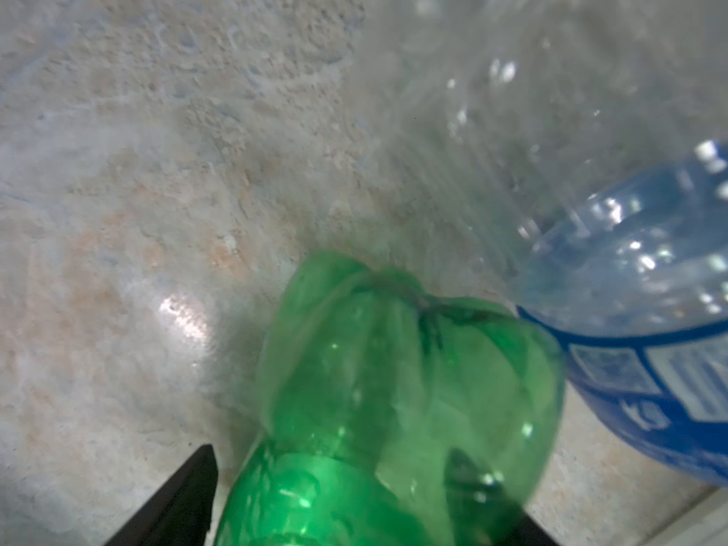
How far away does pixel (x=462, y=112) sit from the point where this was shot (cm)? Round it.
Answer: Its depth is about 10 centimetres.
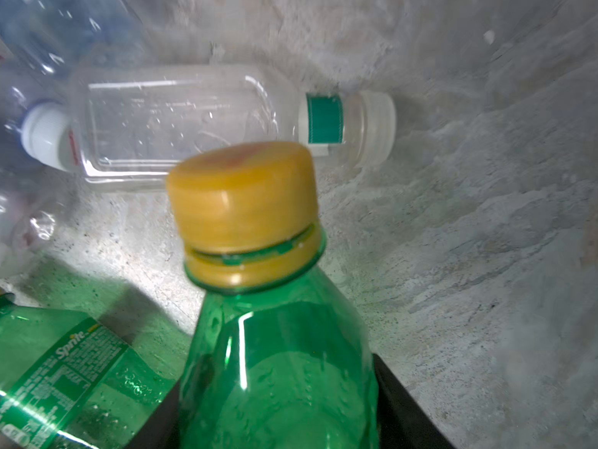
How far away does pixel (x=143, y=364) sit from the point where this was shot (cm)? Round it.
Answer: Its depth is about 17 centimetres.
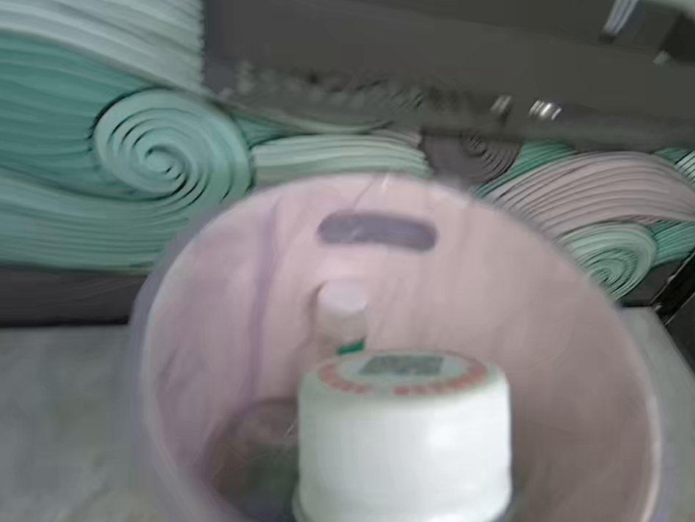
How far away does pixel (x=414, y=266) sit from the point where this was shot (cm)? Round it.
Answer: Its depth is about 38 centimetres.
